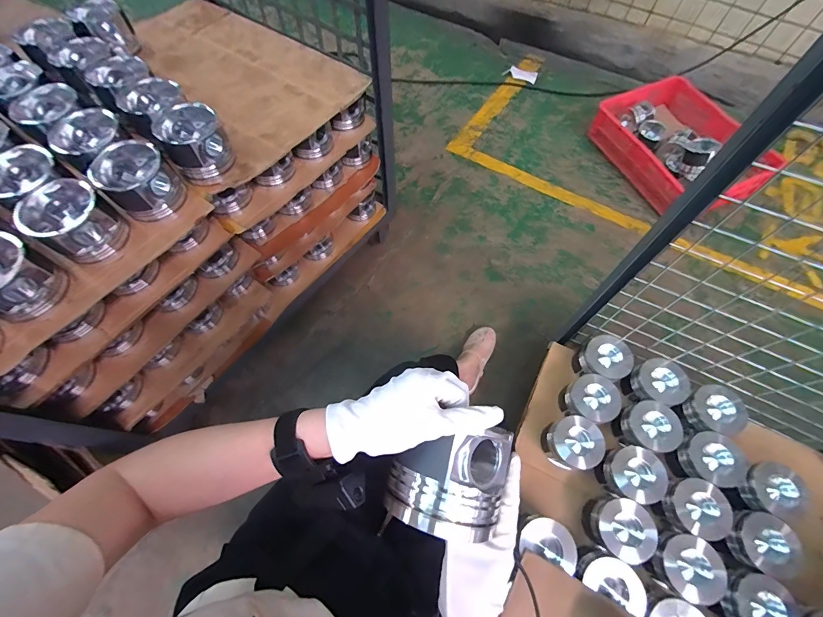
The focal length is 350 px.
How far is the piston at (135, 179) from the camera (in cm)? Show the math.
Opposite edges: (106, 146), (173, 213)
Physical span: about 17.2 cm
Apparent span = sqrt((173 - 106)^2 + (213 - 146)^2) = 95 px
Depth = focal length * physical span / apparent span = 350 * 17.2 / 95 = 63.4 cm
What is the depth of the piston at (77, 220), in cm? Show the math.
Opposite edges: (28, 194), (124, 244)
Physical span: about 18.6 cm
Apparent span = sqrt((124 - 28)^2 + (244 - 194)^2) = 108 px
Depth = focal length * physical span / apparent span = 350 * 18.6 / 108 = 60.3 cm
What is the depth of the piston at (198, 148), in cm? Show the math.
Opposite edges: (167, 109), (220, 178)
Physical span: about 17.2 cm
Apparent span = sqrt((220 - 167)^2 + (178 - 109)^2) = 87 px
Depth = focal length * physical span / apparent span = 350 * 17.2 / 87 = 69.2 cm
